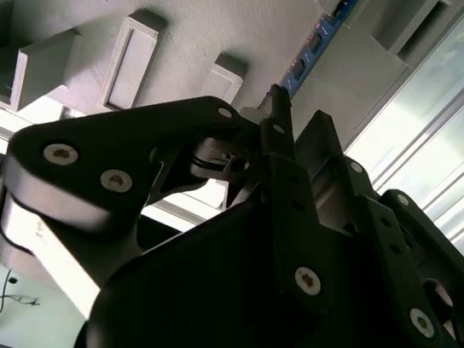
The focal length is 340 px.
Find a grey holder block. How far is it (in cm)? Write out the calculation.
Position in the image: (142, 28)
Opposite edges: (113, 54), (149, 68)
Span in the image = √((149 − 113)² + (68 − 54)²) = 39 px
True span ≈ 1.9 cm
Depth = focal length × true span ÷ span in the image = 340 × 1.9 ÷ 39 = 16.6 cm
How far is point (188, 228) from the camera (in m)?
0.26
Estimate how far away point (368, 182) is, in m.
0.12
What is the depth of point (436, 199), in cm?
23.5
